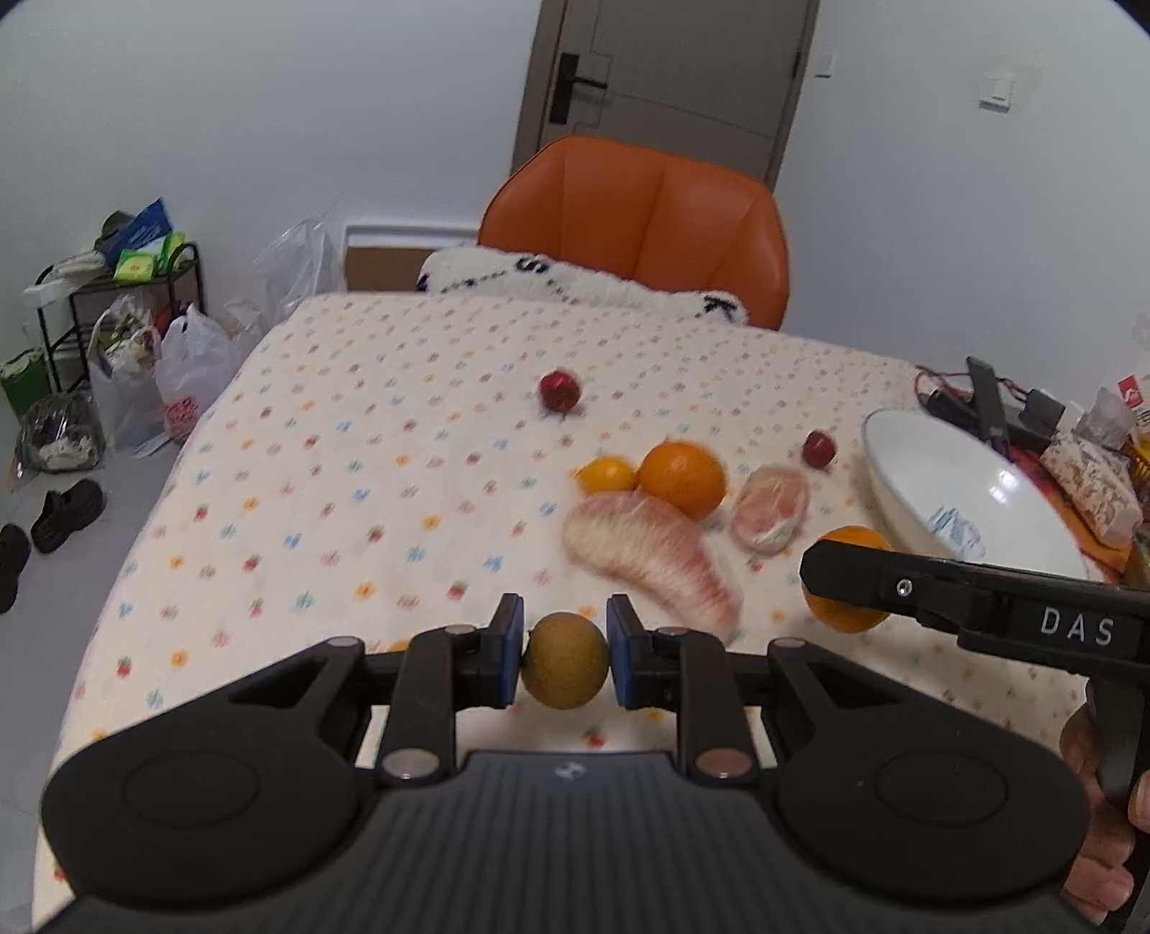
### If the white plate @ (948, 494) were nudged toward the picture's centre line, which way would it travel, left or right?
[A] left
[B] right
A

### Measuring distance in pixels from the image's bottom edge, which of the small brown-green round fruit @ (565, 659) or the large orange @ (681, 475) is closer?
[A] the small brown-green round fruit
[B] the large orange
A

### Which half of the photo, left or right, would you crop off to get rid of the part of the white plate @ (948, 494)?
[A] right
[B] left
A

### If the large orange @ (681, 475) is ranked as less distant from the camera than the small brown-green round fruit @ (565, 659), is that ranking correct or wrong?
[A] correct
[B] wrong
B

